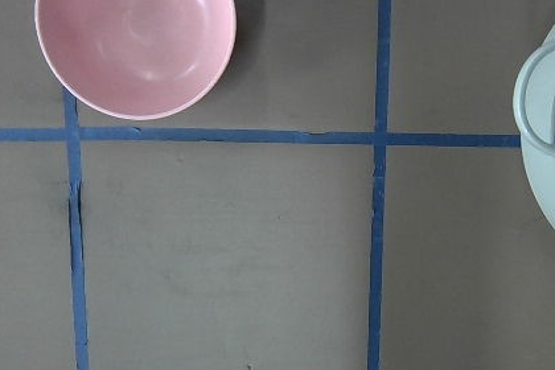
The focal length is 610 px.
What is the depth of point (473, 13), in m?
0.47
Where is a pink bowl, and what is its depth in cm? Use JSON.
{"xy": [134, 0], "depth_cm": 45.5}
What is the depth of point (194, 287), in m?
0.50
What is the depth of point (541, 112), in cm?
39.0
